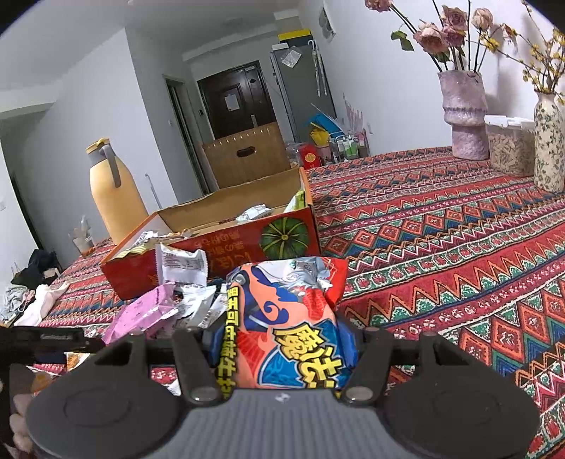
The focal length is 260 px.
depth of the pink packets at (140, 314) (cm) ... 24
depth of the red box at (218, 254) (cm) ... 32
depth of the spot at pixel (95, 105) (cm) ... 212
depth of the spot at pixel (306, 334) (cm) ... 12
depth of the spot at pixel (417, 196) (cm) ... 41
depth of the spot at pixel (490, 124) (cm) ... 39
